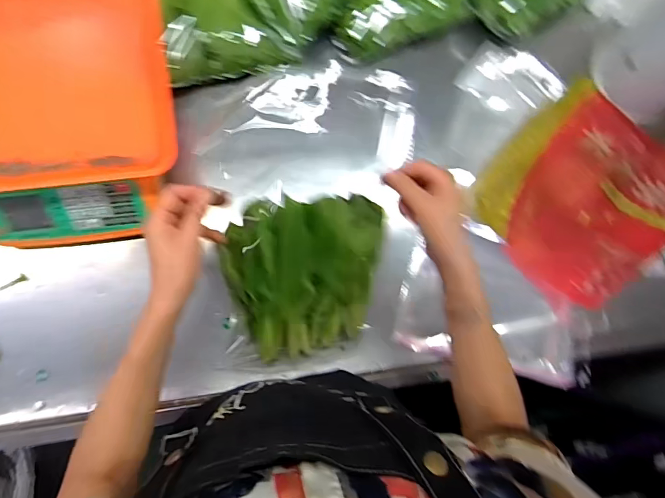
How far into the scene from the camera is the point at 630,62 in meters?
0.70

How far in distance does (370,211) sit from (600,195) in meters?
0.42

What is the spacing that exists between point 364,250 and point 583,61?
1.761 feet

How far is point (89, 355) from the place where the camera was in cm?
56.5

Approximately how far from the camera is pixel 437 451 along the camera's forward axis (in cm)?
28.9

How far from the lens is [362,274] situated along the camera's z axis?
1.758ft

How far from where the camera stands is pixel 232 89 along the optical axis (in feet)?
2.05

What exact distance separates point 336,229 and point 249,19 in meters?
0.32

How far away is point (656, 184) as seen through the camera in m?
0.72

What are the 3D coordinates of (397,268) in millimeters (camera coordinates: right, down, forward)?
(96, 30, 659)

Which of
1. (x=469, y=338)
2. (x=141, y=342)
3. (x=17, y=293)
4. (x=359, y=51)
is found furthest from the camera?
(x=359, y=51)

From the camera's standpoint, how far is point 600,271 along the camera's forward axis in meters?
0.67

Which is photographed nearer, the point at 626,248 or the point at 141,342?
the point at 141,342

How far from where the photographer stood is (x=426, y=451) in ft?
0.94

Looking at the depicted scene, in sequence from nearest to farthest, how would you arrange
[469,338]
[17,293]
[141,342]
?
[141,342] < [469,338] < [17,293]

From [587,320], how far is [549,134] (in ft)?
0.94

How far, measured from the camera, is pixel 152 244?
1.390 feet

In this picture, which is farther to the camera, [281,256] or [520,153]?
[520,153]

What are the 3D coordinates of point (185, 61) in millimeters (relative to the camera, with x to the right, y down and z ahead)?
(-193, -243, 568)

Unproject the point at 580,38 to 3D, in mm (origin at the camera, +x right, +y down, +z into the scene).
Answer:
(399, -340, 753)

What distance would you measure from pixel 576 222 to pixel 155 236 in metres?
0.61

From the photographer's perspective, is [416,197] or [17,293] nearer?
[416,197]

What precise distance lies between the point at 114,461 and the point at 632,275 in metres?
0.73
